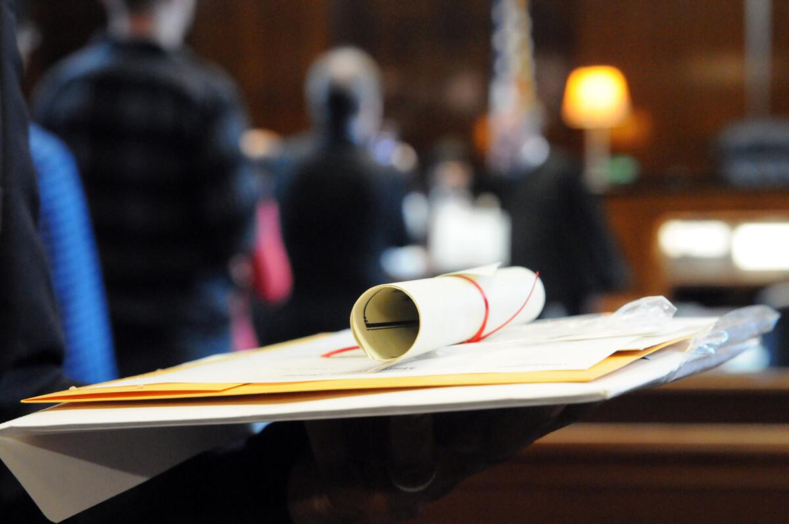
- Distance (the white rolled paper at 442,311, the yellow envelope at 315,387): 10.2 centimeters
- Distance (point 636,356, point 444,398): 12.6 centimeters
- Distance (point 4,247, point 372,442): 26.5 centimeters
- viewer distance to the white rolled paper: 84.3 centimeters
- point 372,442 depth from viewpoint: 87.4 centimeters
